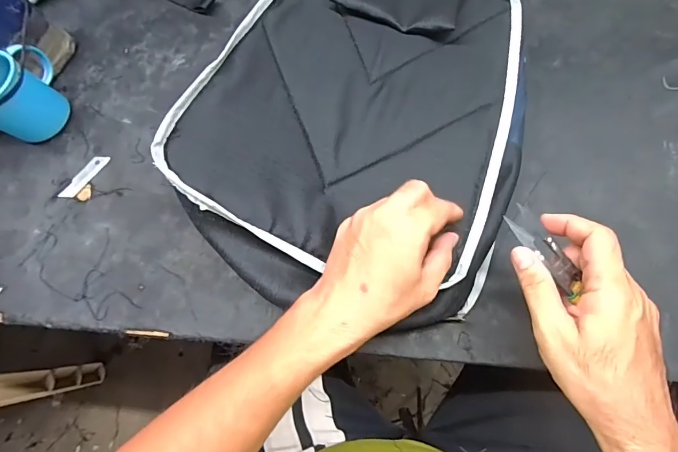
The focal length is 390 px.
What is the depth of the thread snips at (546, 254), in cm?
31.5
